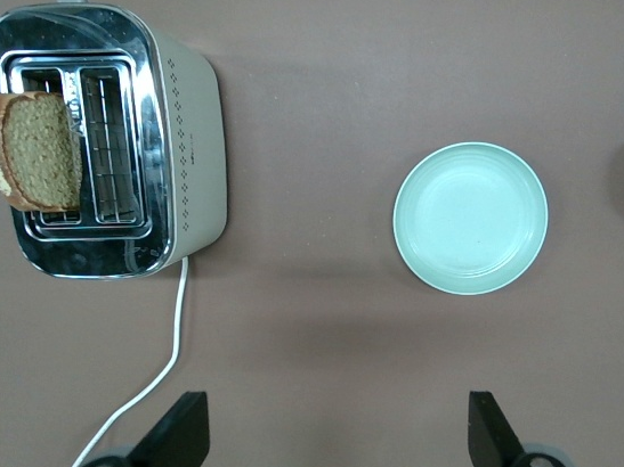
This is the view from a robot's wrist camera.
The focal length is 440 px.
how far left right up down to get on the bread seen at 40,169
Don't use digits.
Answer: Two hundred eighty millimetres left and one hundred millimetres up.
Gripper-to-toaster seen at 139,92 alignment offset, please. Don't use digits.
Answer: One hundred ninety-five millimetres left and one hundred sixty-eight millimetres up.
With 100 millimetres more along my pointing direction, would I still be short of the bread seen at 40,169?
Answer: Yes.
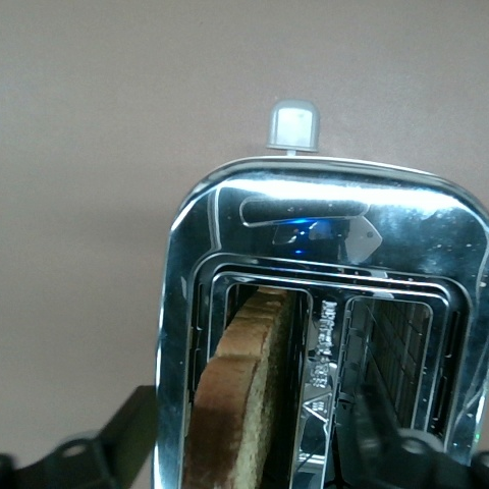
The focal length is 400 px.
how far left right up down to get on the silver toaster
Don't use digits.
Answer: Fifty-four millimetres right and sixty millimetres up.
